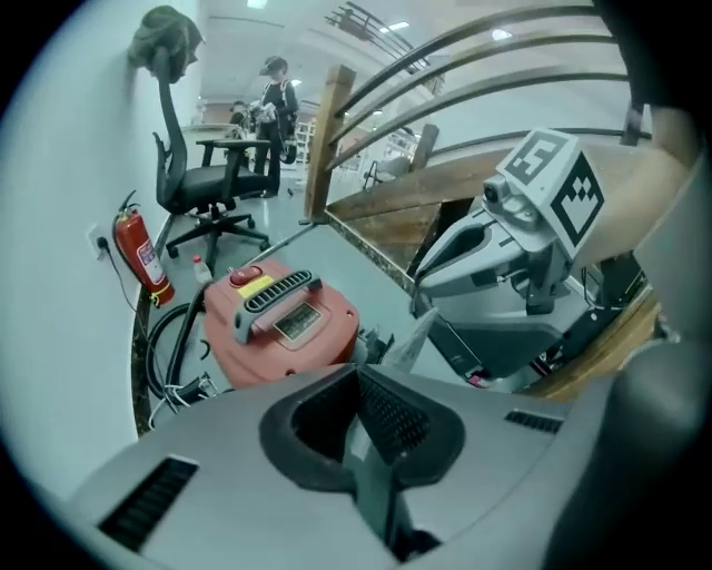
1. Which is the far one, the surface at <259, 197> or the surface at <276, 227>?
the surface at <259, 197>
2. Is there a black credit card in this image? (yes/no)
no
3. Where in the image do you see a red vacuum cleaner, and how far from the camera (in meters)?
<278, 324>, 0.219 m
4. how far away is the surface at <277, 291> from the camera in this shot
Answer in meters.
0.208 m
